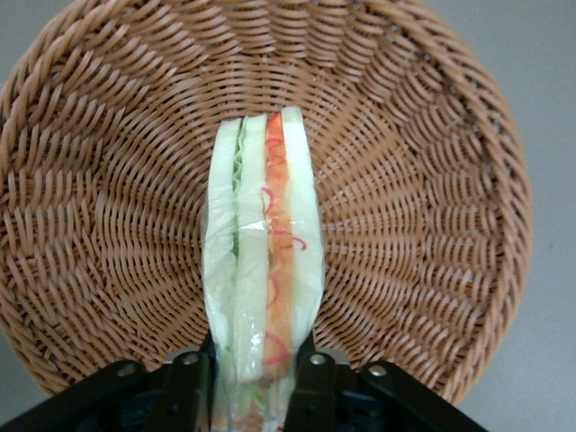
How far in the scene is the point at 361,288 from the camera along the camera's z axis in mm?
230

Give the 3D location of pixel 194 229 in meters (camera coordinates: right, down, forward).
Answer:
(-0.062, 0.005, 0.226)

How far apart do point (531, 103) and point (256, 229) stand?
0.20 meters

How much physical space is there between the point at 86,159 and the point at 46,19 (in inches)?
3.51

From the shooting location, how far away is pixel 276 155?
0.16m

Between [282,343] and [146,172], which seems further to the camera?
[146,172]

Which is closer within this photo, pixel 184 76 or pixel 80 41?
pixel 80 41

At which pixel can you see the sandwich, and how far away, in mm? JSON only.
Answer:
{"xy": [263, 270], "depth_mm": 136}

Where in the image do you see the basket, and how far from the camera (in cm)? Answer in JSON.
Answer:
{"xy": [431, 180], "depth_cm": 21.6}

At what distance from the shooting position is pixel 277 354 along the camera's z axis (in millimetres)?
126

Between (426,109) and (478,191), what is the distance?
5.3 cm

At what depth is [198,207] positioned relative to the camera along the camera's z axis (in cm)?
22.5

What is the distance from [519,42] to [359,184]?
0.14 m

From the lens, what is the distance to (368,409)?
104 millimetres

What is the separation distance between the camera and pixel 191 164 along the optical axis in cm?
21.9

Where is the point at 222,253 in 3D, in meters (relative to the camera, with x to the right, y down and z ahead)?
(-0.027, 0.013, 0.139)

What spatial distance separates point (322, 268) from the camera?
14.1 centimetres

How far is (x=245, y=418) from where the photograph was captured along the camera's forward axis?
0.12 meters

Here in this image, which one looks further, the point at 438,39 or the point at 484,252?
the point at 484,252
